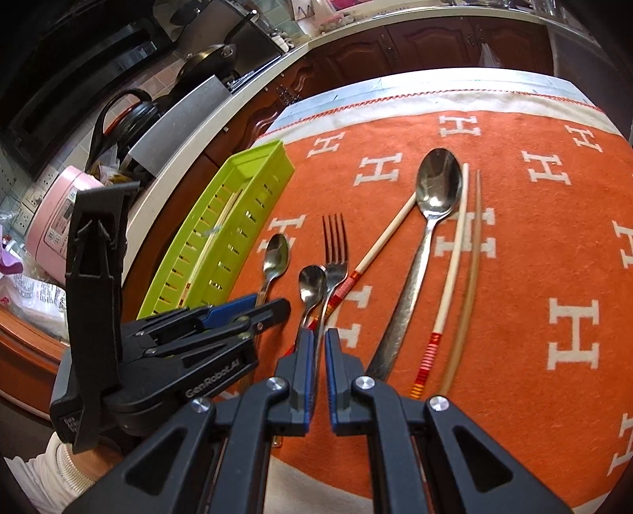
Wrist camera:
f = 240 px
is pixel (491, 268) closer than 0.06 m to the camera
No.

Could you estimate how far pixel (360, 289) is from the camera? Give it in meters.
0.171 m.

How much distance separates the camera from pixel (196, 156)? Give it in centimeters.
41.1 cm.

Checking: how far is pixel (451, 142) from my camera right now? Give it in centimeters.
19.1 cm.

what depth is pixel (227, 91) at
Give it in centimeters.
50.1 cm.

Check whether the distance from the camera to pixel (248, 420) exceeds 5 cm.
Yes.

